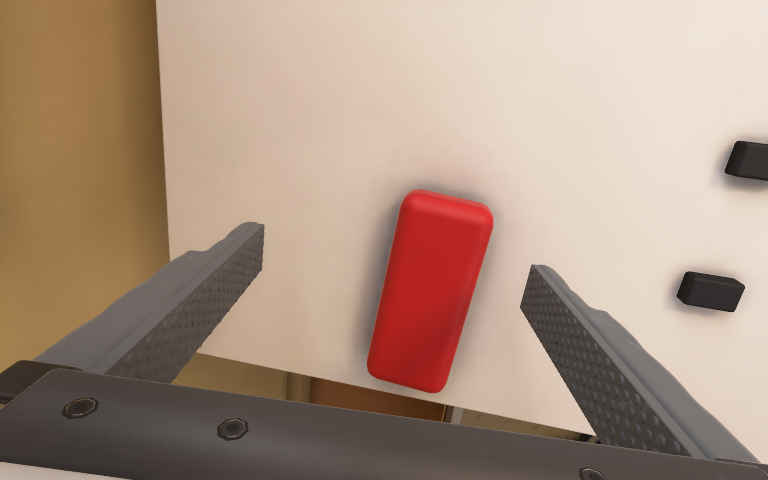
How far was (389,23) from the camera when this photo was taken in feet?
0.774

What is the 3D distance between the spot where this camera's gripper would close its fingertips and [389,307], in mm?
60

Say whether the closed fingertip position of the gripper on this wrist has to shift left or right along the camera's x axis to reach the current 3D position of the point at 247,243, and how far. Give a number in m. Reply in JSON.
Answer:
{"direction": "left", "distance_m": 0.063}

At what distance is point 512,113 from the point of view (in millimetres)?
240

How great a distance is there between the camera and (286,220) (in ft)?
0.930

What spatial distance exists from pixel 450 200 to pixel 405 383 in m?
0.123

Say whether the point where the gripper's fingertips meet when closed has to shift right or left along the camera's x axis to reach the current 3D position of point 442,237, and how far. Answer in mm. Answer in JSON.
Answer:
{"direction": "right", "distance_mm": 28}

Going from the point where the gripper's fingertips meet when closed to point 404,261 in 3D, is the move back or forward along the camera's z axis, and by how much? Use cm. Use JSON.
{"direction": "forward", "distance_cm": 4.1}

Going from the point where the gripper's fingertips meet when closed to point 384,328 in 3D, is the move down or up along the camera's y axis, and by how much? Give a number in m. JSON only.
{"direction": "down", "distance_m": 0.042}

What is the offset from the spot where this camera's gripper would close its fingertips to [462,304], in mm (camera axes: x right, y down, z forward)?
(41, 25, 44)

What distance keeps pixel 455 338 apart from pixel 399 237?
0.073 m

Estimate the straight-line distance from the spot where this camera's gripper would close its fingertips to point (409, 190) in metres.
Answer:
0.071

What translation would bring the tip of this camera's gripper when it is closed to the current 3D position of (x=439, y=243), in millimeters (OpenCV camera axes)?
(26, -11, 34)

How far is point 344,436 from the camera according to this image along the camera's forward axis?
0.228 ft

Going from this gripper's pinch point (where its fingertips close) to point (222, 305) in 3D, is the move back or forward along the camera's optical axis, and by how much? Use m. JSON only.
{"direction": "back", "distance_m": 0.048}

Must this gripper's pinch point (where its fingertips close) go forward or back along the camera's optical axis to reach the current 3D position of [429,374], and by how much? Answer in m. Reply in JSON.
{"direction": "forward", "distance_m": 0.062}

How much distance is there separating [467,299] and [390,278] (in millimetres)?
47

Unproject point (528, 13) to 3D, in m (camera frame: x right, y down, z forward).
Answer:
(0.076, -0.119, 0.224)

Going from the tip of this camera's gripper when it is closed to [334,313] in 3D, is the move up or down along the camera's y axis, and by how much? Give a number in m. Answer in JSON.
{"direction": "down", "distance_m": 0.039}

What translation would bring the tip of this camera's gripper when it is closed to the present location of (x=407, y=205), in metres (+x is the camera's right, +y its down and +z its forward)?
(0.008, -0.032, 0.032)
